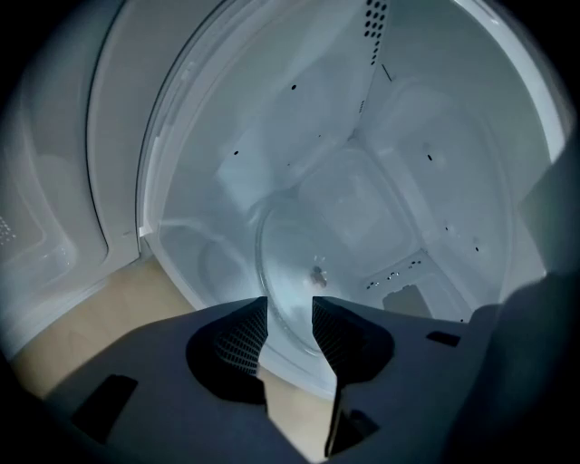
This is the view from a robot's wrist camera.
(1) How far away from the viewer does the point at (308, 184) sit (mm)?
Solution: I'd estimate 248 mm.
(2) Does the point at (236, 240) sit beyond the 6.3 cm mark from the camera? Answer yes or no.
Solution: Yes
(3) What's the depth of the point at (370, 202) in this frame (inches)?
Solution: About 8.9 in from the camera.
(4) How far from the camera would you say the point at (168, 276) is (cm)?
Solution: 9.6 cm, roughly.
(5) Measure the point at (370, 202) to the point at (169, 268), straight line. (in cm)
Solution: They're about 28.7 cm apart.
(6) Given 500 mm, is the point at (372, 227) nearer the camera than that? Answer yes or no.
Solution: Yes
